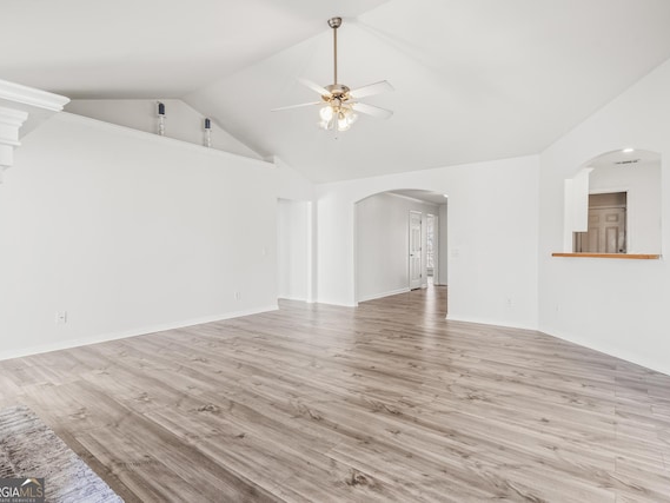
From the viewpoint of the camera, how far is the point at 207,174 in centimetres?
561

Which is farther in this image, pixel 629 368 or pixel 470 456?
pixel 629 368

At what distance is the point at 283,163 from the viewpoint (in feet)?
22.5

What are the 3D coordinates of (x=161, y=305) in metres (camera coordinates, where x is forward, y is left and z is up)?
(5.11, 2.34, -0.74)

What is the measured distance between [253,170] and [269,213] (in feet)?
2.57

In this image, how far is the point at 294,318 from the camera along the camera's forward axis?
19.2 feet

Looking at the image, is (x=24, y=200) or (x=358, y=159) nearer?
(x=24, y=200)

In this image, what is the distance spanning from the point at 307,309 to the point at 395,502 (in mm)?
5159

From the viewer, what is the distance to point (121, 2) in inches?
93.7

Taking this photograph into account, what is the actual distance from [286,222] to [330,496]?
6913mm

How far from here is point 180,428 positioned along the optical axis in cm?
235

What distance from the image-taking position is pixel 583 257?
4.10m

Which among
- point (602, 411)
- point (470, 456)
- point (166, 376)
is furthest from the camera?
point (166, 376)

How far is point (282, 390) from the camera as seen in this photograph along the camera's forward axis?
295cm

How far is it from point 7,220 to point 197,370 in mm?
2508

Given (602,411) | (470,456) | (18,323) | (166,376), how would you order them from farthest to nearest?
(18,323) > (166,376) > (602,411) > (470,456)

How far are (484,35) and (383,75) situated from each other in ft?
3.92

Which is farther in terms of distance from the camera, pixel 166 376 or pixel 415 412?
pixel 166 376

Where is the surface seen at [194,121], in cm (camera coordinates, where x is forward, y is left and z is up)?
(587, 219, 203)

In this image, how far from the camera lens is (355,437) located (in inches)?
87.0

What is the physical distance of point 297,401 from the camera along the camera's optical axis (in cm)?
274

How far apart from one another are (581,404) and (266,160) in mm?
5820

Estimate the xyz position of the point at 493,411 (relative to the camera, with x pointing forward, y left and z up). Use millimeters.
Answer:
(2514, -1095, -1101)
